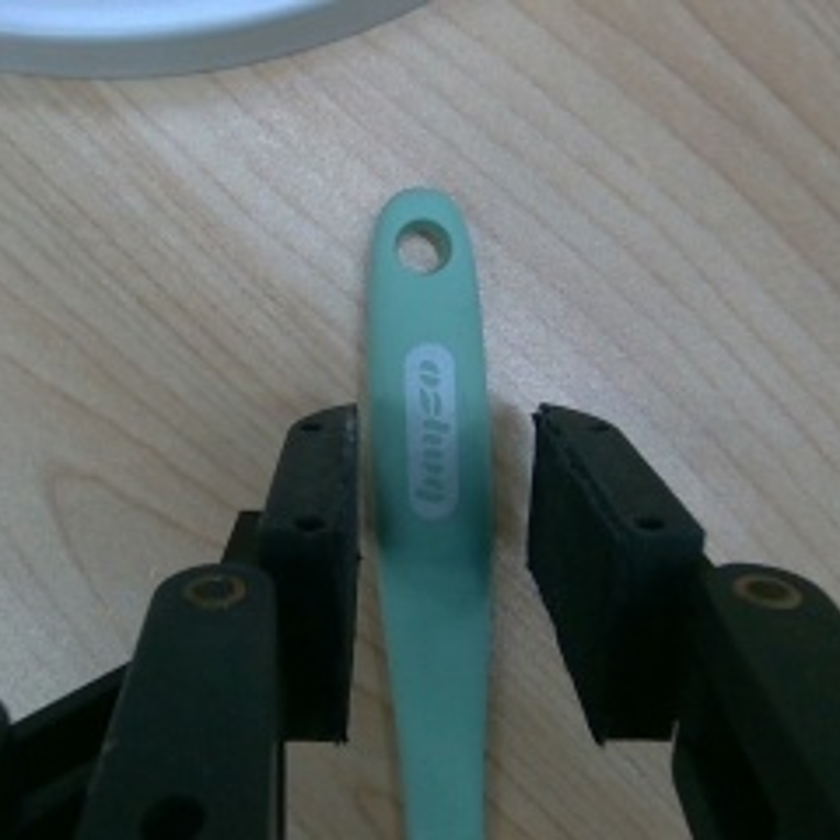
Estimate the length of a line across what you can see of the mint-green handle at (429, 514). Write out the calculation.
True size ≈ 1.4 cm
Endpoints: (377, 517), (493, 512)
Size in pixels = √((493 - 377)² + (517 - 512)²) = 116 px
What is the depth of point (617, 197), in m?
0.114
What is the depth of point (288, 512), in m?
0.073
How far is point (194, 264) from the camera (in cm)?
11.1
